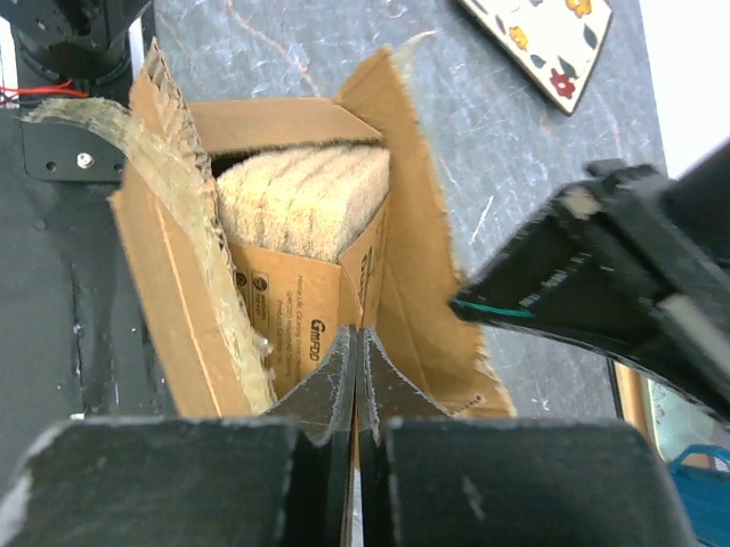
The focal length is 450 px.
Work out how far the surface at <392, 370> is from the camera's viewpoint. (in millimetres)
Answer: That's 103 mm.
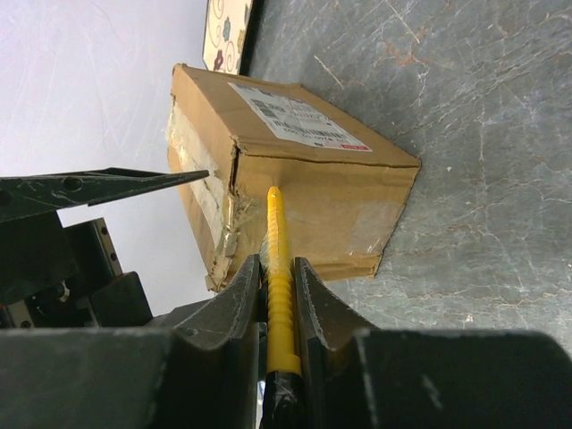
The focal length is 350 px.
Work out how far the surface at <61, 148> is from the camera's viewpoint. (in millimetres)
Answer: That's 622 mm.
